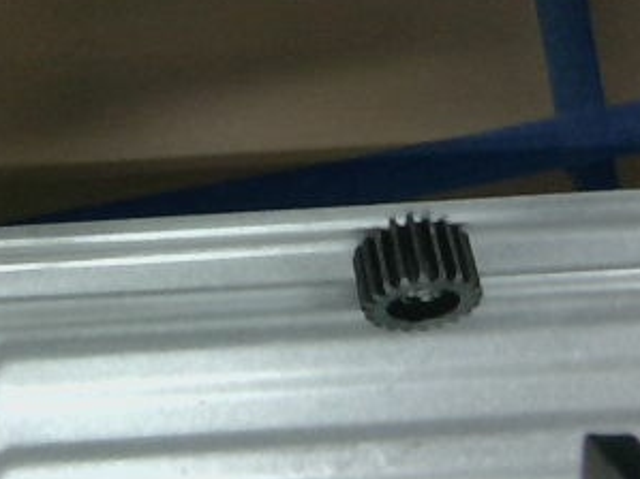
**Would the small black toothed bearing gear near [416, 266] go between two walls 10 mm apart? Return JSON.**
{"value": false}

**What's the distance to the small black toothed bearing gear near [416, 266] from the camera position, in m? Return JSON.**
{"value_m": 0.173}

